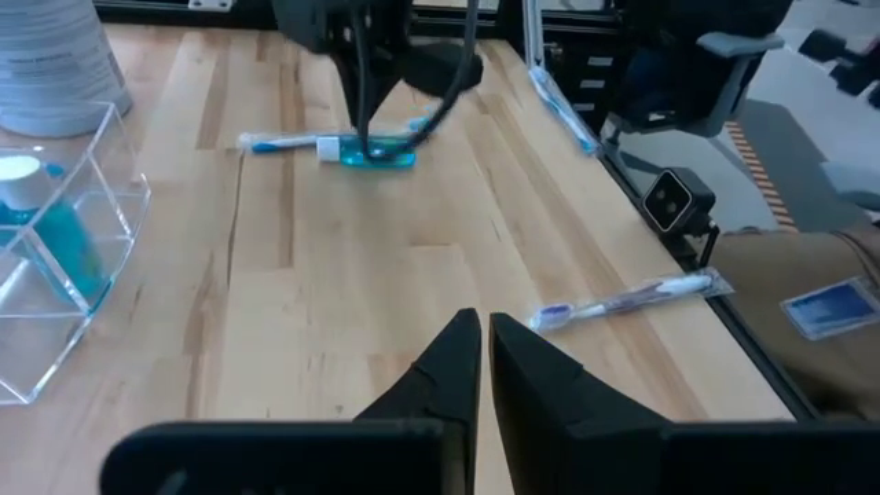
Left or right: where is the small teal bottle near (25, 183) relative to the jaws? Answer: left
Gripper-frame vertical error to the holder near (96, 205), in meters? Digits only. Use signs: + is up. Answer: -0.027
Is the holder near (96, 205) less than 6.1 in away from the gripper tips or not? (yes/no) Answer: no
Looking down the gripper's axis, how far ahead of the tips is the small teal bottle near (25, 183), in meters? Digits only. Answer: 0.126
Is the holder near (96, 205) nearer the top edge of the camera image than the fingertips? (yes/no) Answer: yes
